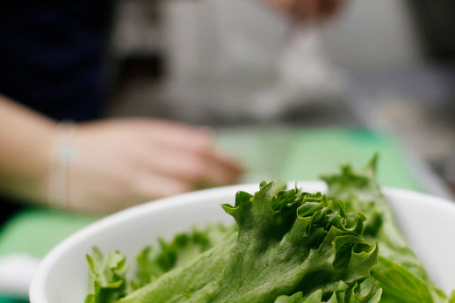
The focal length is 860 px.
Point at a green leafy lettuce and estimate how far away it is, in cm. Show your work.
Pixel: (271, 277)
Edge pixels: (85, 302), (417, 258)
Size in the image = sqrt((417 - 85)^2 + (302 - 258)^2) = 335 px
True size ≈ 12.1 cm
Depth = focal length * true size / size in the image = 860 * 12.1 / 335 = 31.1 cm
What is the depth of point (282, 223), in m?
0.308
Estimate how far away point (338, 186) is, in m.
0.382
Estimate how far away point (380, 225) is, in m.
0.357
